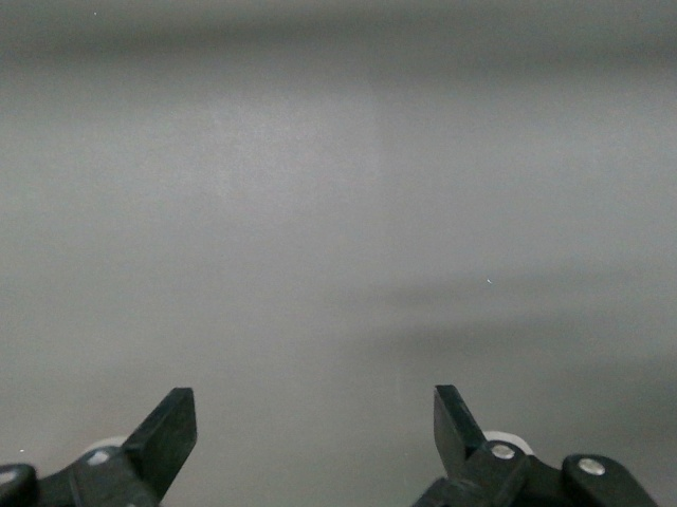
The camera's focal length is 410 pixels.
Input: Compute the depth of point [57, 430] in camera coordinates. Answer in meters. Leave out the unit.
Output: 0.598
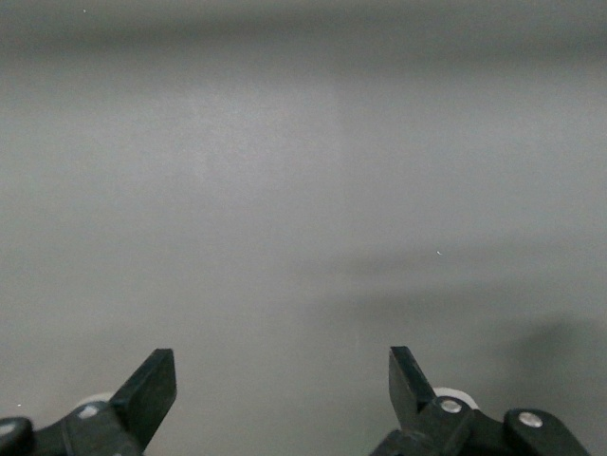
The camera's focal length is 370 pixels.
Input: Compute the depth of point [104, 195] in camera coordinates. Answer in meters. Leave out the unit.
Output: 0.553
